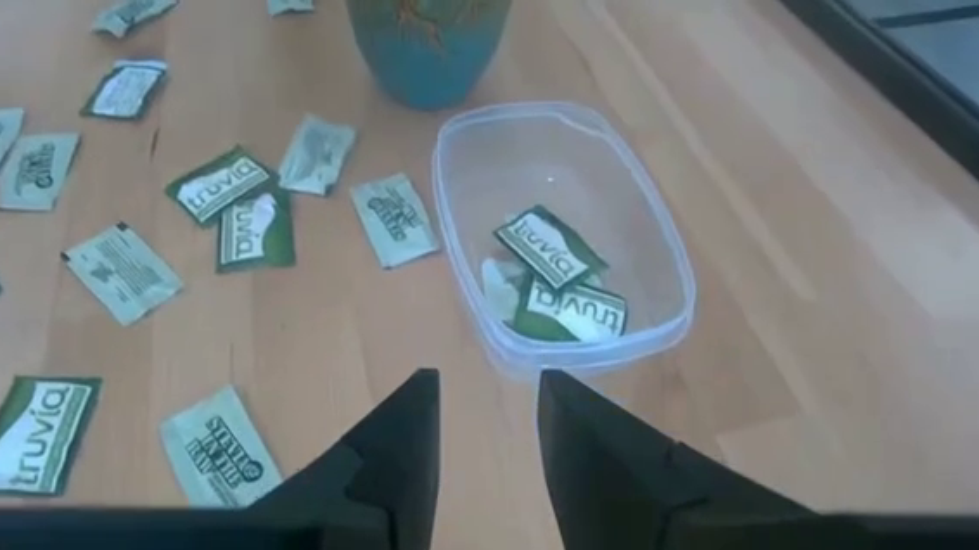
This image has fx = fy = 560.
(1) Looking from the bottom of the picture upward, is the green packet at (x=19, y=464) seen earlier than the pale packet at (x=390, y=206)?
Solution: Yes
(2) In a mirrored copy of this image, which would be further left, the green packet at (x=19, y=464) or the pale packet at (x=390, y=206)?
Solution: The pale packet
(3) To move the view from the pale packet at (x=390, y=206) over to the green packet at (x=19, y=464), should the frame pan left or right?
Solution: Left
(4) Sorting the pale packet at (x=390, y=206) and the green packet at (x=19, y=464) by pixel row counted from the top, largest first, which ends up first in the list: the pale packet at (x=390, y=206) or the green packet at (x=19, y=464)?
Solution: The green packet
